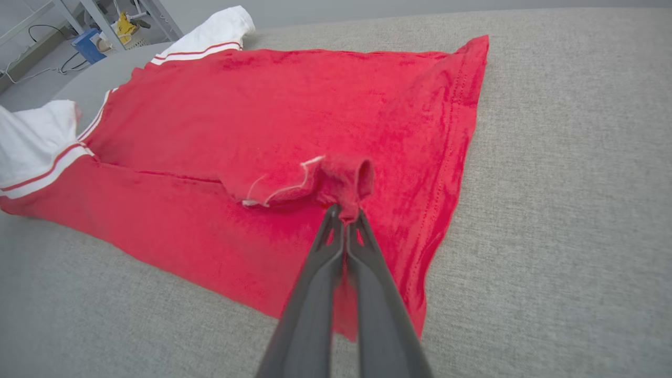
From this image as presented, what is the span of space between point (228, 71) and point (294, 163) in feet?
0.581

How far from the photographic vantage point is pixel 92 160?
0.765ft

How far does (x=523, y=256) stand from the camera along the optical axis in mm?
138

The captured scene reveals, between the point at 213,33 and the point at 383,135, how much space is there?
284 millimetres

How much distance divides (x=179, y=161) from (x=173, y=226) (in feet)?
0.218

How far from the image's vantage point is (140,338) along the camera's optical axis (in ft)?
0.580

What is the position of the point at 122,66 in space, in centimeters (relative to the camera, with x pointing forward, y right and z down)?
(43.9, -37.2, -21.5)

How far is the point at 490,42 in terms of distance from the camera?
0.235 m

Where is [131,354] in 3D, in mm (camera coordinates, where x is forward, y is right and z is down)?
(175, -143, 117)

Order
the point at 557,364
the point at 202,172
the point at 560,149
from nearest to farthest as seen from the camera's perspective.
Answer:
the point at 557,364 < the point at 560,149 < the point at 202,172

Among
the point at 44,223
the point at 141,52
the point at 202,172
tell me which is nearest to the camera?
the point at 202,172

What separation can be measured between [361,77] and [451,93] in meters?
0.083

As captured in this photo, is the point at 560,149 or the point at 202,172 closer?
the point at 560,149

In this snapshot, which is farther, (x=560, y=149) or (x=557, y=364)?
(x=560, y=149)

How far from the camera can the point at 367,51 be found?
0.268 metres

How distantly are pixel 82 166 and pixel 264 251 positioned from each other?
0.688 ft

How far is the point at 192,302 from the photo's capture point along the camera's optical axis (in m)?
0.176

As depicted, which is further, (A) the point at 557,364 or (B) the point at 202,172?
(B) the point at 202,172

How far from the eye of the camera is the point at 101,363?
7.08 inches

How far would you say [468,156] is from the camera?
174mm

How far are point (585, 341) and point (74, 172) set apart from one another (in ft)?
1.282

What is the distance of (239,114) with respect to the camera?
9.75 inches

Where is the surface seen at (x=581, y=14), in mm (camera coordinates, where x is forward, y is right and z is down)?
(238, 245, -172)
